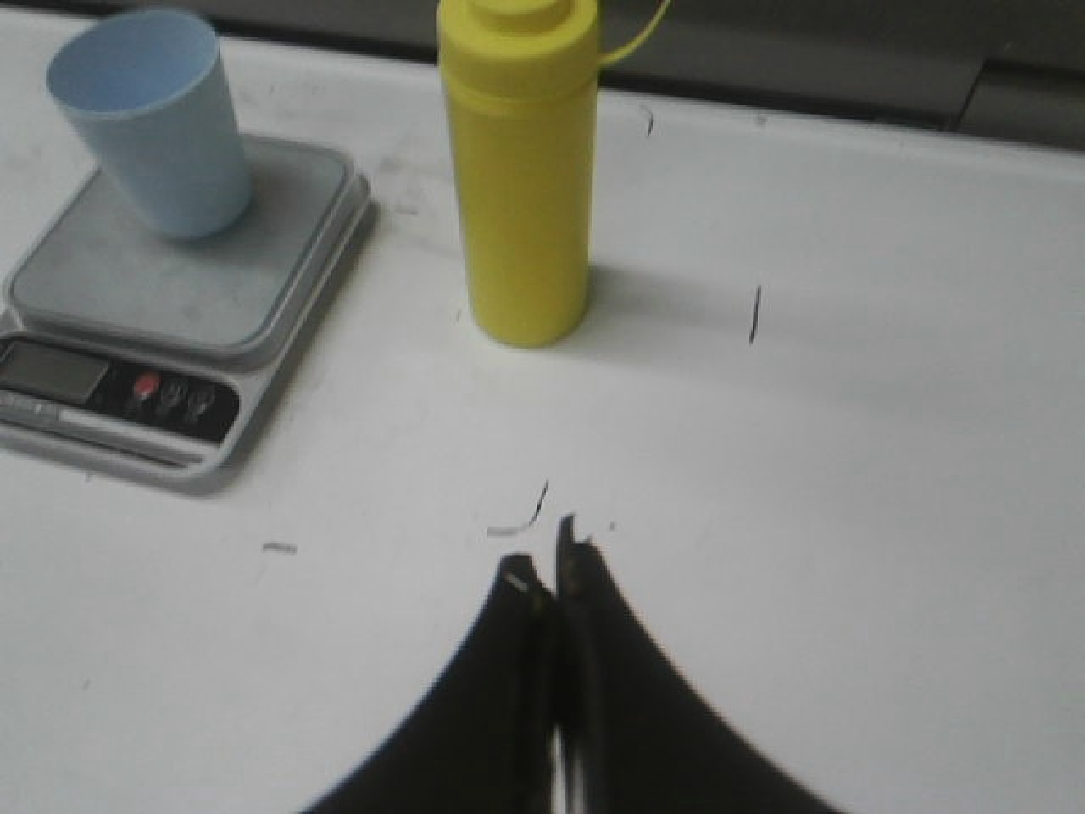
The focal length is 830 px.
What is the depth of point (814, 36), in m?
0.504
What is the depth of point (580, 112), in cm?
32.8
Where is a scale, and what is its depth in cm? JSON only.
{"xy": [148, 343], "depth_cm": 39.9}
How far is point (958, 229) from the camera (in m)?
0.480
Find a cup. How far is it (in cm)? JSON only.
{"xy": [138, 83], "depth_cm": 40.7}
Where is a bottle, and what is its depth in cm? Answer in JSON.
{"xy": [521, 60], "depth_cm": 30.3}
